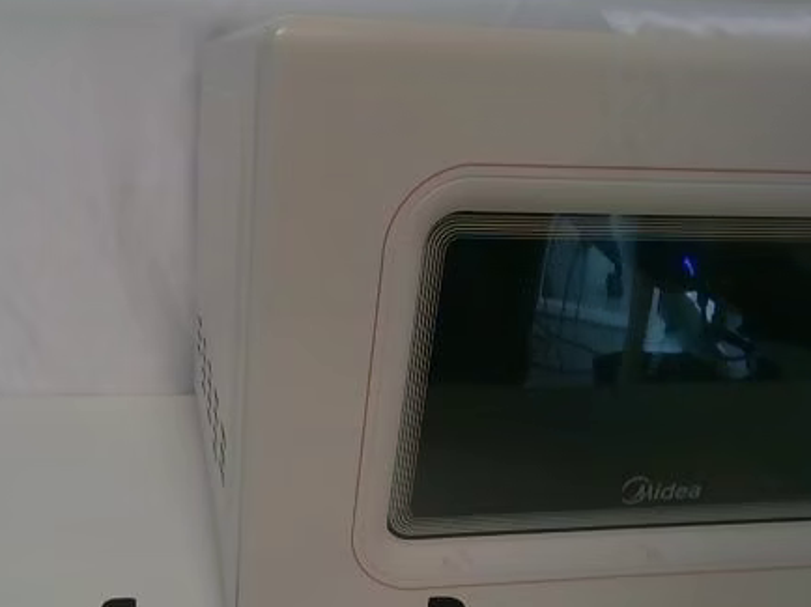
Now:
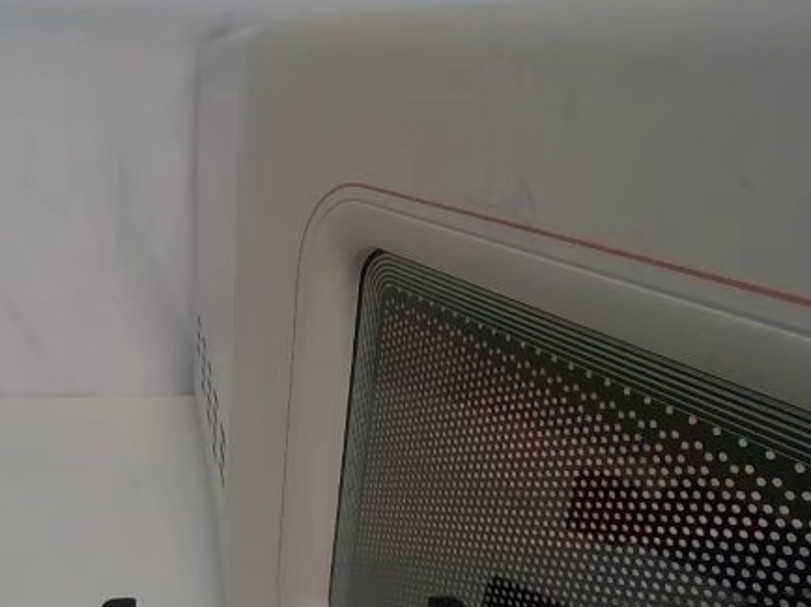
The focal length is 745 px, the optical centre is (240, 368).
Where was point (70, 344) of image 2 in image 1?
[70, 343]
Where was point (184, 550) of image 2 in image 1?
[185, 548]
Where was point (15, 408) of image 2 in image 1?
[16, 407]
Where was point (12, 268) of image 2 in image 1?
[12, 266]
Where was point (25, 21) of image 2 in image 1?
[25, 20]
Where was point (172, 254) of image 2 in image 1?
[173, 253]
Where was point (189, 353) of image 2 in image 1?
[190, 352]
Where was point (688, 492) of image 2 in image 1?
moved
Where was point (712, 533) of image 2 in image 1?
moved
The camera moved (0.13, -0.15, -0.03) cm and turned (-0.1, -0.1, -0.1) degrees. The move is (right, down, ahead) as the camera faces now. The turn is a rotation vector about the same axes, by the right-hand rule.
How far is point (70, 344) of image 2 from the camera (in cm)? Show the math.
Match in image 1: (70, 343)
Lens distortion: small
Corrected for the turn = (70, 343) rotated by (0.1, 0.1, 0.1) degrees = (71, 341)
Disparity in y = 341 - 344 = -3 px, too small to triangulate
Depth ≈ 56.1 cm
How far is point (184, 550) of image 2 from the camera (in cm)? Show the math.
Match in image 1: (185, 548)
Lens distortion: small
Corrected for the turn = (185, 548) rotated by (0.1, 0.1, 0.1) degrees = (186, 547)
Disparity in y = 547 - 550 = -3 px, too small to triangulate
Depth ≈ 41.6 cm
